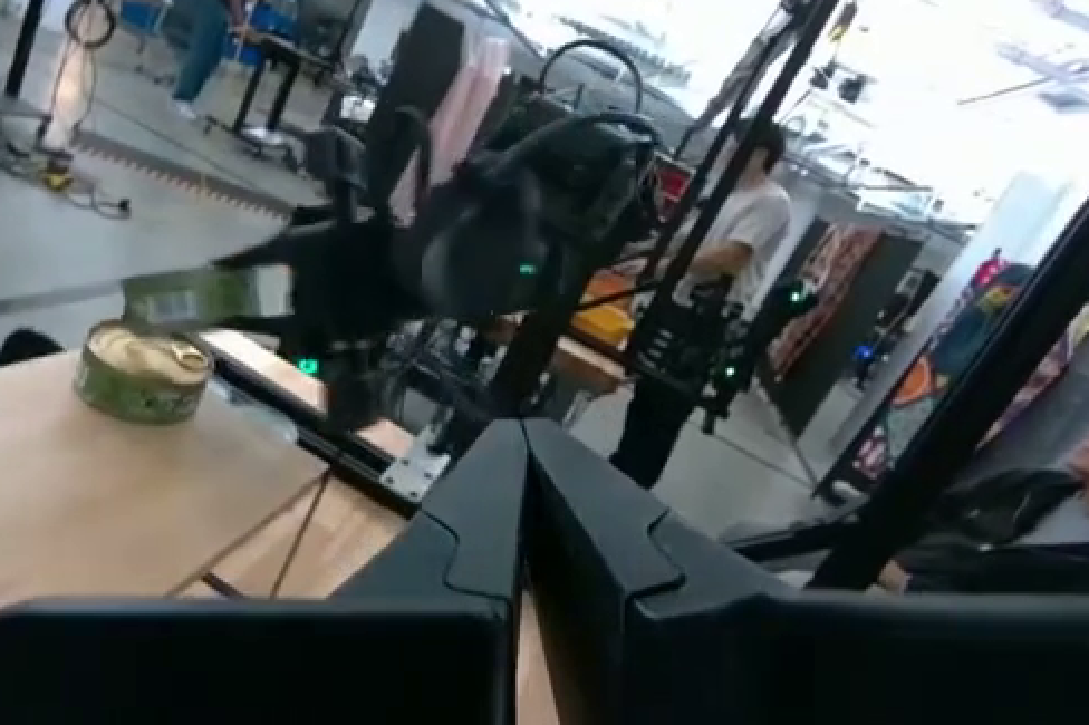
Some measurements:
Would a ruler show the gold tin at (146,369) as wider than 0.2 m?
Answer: No.
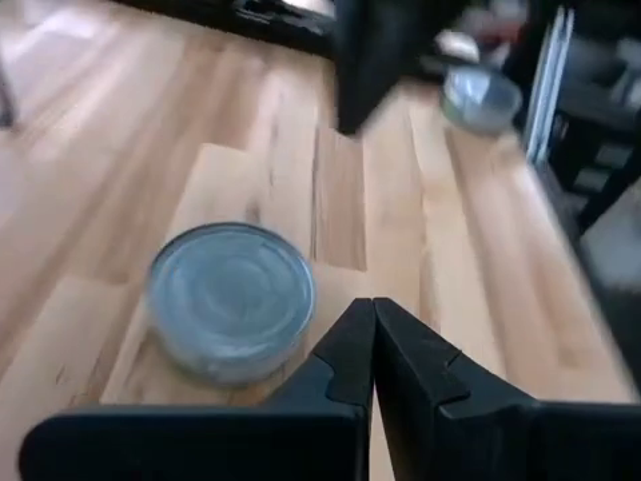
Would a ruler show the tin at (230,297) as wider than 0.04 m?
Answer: Yes.
